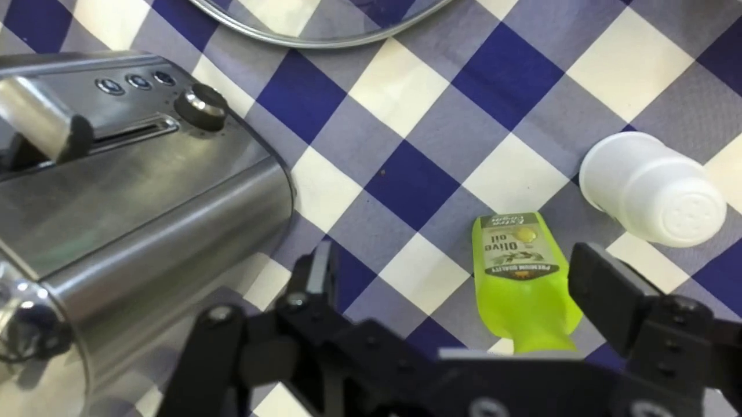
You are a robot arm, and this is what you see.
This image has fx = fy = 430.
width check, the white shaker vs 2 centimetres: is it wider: Yes
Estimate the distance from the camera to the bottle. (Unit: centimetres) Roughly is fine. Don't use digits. Eighteen centimetres
